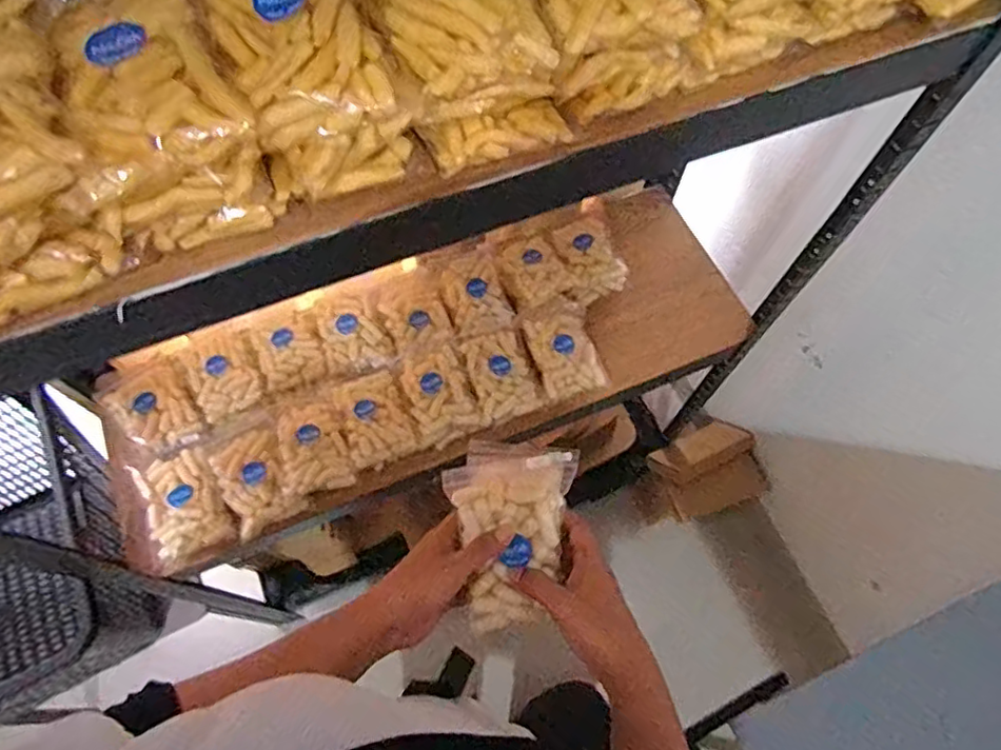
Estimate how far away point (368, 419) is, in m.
0.783
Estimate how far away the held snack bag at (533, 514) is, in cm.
52.9
